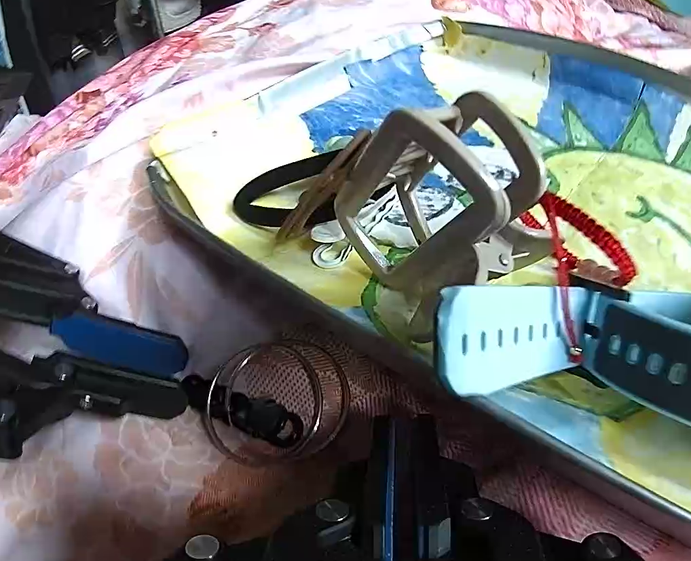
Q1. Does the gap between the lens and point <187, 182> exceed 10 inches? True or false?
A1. False.

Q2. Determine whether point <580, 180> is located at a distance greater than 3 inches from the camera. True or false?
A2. True.

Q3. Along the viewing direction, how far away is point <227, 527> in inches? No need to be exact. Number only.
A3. 4

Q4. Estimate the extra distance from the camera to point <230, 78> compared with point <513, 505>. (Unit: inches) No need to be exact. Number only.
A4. 6

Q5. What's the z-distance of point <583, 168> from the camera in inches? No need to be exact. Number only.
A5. 7

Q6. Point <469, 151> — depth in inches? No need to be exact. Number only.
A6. 3

